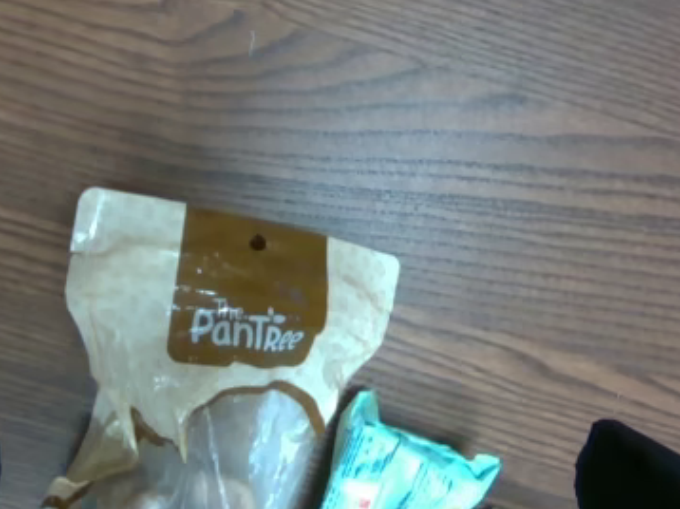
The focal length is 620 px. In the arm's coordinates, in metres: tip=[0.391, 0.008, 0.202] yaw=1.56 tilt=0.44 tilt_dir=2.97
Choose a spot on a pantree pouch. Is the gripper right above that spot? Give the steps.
Pantree pouch: pixel (230, 306)
Going straight down, the gripper lands at: (249, 304)
Error right in the image ≈ -0.008 m
Error up in the image ≈ -0.001 m
Image right, in the arm's axes = (cos(yaw), sin(yaw)) = (cos(1.56), sin(1.56)) = (0.011, 1.000)
Image up, in the arm's axes = (-sin(yaw), cos(yaw)) = (-1.000, 0.011)
Move = error right · image right + error up · image up = -0.008 · (0.011, 1.000) + (-0.001) · (-1.000, 0.011) = (0.001, -0.008) m
New position = tip + move = (0.391, 0.008) + (0.001, -0.008) = (0.392, 0.000) m
Distance to move = √(0.001² + (-0.008)²) = 0.008 m
Lined up (within 0.02 m)? 0.008 < 0.02, so yes
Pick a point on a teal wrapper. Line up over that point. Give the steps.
Teal wrapper: pixel (403, 487)
Going straight down, the gripper lands at: (249, 304)
Error right in the image ≈ 0.071 m
Error up in the image ≈ -0.085 m
Image right, in the arm's axes = (cos(yaw), sin(yaw)) = (cos(1.56), sin(1.56)) = (0.011, 1.000)
Image up, in the arm's axes = (-sin(yaw), cos(yaw)) = (-1.000, 0.011)
Move = error right · image right + error up · image up = 0.071 · (0.011, 1.000) + (-0.085) · (-1.000, 0.011) = (0.086, 0.070) m
New position = tip + move = (0.391, 0.008) + (0.086, 0.070) = (0.477, 0.078) m
Distance to move = √(0.086² + 0.070²) = 0.111 m
Already lined up (within 0.02 m)? 0.111 ≥ 0.02, so no
